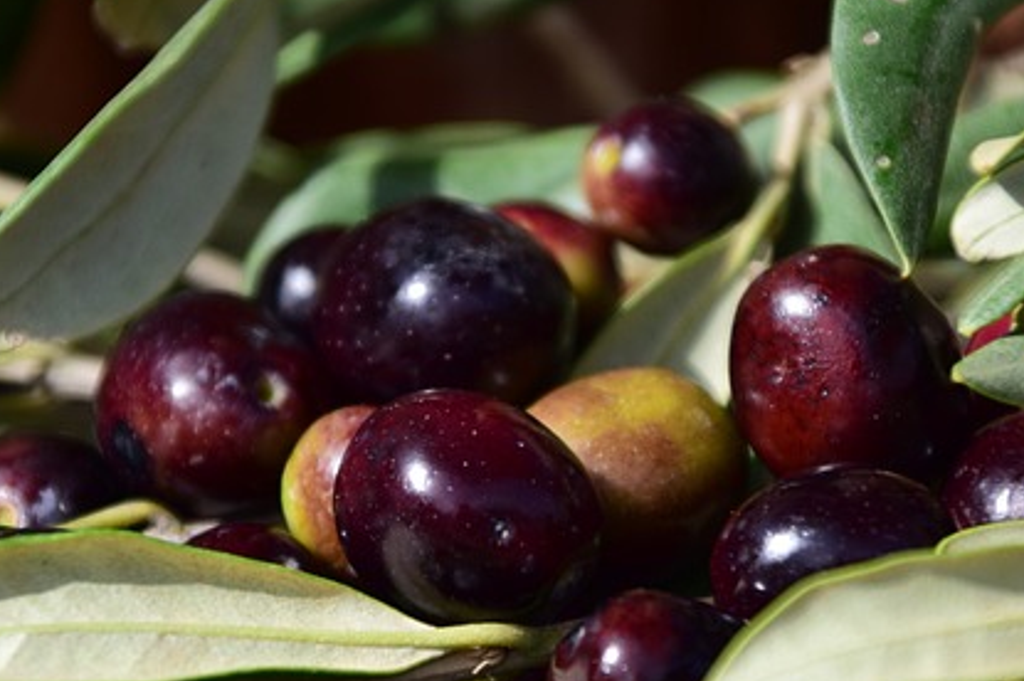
Input: Distance of the dark purple olive near (465, 509) relative to the narrow lanceolate leaf near (82, 620)? Tell me briefly.
Output: Roughly 26mm.
Input: Does the dark purple olive near (465, 509) stretch wider than 40mm?
Output: no
